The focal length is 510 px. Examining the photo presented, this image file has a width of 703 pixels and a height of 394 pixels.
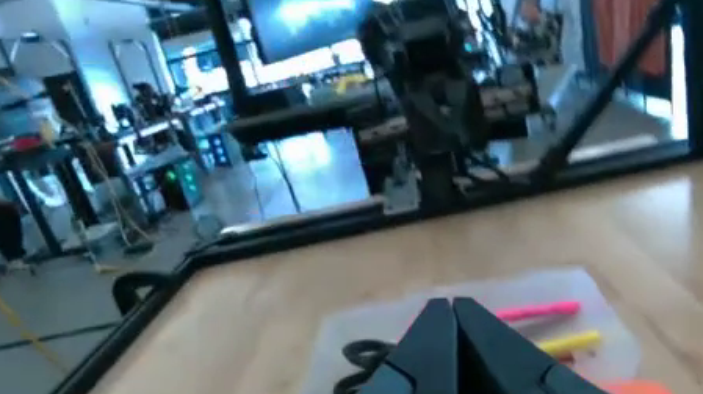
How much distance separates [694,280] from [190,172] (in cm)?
468.8

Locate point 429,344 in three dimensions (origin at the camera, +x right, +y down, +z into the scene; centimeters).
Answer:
(1.2, 2.3, 7.8)

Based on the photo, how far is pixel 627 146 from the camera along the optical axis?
0.733 metres

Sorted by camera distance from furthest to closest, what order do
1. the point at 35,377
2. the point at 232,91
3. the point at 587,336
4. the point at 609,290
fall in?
the point at 35,377 > the point at 232,91 > the point at 609,290 > the point at 587,336

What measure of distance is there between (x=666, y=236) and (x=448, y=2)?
0.332m

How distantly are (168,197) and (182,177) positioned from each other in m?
0.216

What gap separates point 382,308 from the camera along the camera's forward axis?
498 millimetres

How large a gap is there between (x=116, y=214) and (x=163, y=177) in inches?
19.97

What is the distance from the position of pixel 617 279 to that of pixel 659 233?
10.3 cm

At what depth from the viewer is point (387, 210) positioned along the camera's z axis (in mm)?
729

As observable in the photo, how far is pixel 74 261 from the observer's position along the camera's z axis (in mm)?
4288

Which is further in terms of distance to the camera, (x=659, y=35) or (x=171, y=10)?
(x=171, y=10)

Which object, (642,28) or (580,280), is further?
(642,28)

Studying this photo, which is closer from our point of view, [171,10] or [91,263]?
[91,263]

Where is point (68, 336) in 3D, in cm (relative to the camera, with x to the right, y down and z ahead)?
(-153.3, 76.6, 285.9)

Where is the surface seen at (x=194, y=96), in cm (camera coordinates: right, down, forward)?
(-144.3, -93.4, 494.6)

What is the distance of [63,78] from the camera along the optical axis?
4374mm

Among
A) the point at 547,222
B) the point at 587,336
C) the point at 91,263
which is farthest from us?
the point at 91,263

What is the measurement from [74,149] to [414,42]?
426.3 centimetres

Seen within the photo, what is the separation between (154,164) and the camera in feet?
14.932

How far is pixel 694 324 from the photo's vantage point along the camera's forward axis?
34.8 centimetres

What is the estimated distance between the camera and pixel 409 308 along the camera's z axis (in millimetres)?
483

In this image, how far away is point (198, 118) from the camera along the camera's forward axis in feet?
15.934
